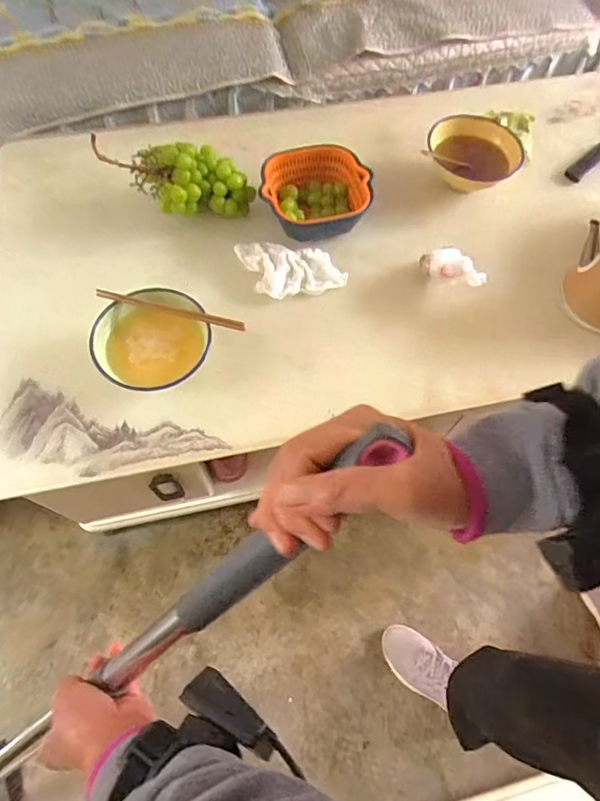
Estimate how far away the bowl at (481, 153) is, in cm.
91.8
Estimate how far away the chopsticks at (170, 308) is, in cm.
72.2
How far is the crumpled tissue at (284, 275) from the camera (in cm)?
82.8
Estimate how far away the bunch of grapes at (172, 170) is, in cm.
83.7
